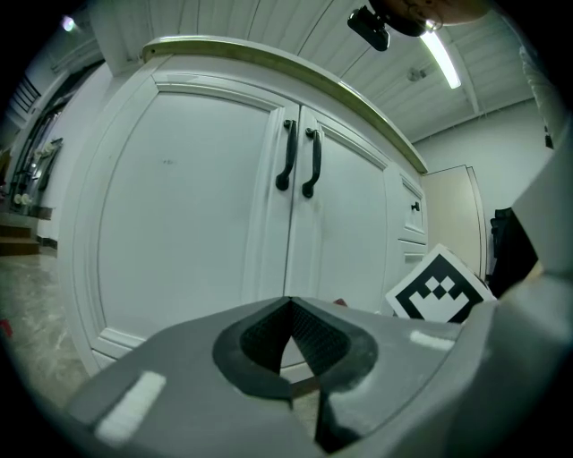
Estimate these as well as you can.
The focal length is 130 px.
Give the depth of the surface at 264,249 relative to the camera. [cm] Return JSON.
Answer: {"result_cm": 15.7}
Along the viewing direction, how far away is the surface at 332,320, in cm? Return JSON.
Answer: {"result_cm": 6.7}
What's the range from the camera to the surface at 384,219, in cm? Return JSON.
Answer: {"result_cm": 26.6}
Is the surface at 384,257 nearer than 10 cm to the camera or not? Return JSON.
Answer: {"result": false}
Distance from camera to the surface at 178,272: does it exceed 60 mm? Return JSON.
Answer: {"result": true}
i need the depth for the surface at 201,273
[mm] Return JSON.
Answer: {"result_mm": 129}
